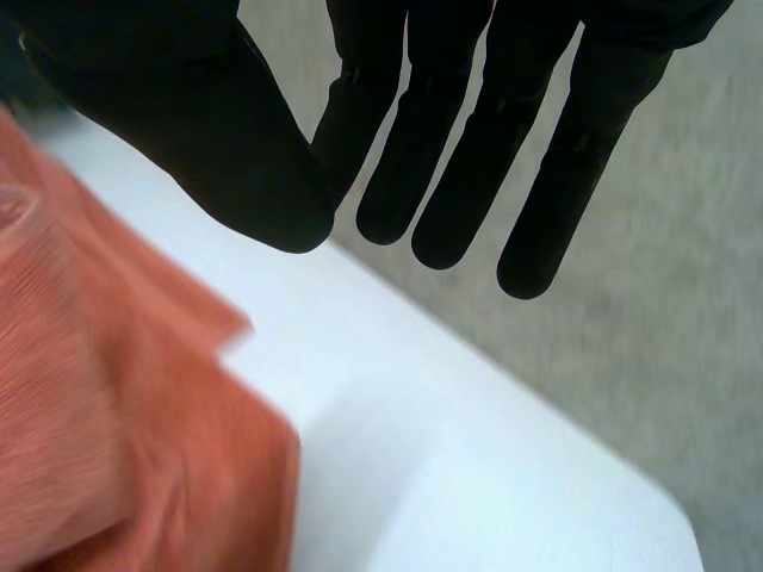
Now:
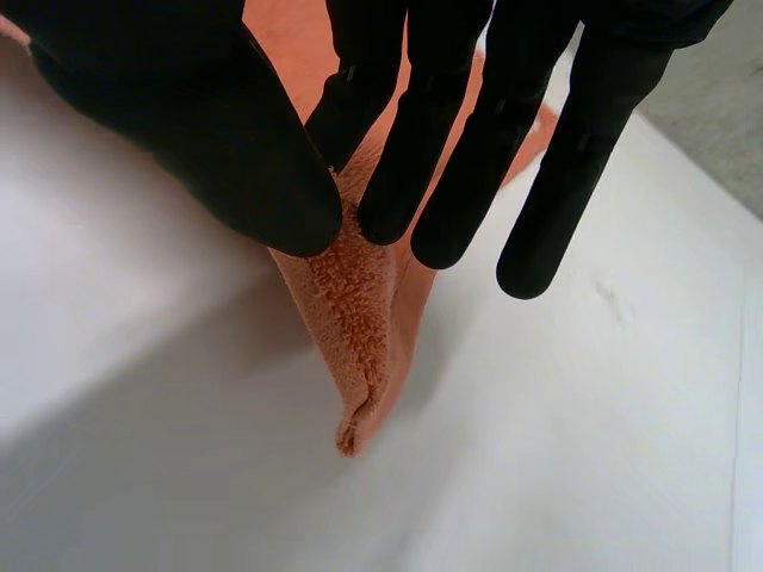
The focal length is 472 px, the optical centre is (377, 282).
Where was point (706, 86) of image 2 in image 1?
[555, 366]
